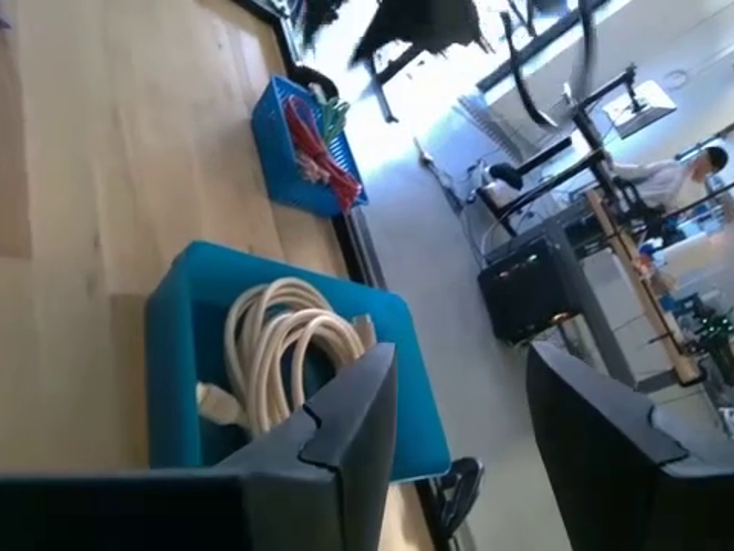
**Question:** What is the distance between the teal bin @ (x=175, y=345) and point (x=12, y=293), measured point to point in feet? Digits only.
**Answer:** 0.3

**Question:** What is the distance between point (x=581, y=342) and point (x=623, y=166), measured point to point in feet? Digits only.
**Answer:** 4.0

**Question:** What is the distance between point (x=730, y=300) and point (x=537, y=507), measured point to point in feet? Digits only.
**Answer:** 6.6

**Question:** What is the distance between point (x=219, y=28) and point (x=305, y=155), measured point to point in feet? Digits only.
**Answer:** 0.8

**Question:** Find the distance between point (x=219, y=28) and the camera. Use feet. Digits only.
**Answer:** 2.1

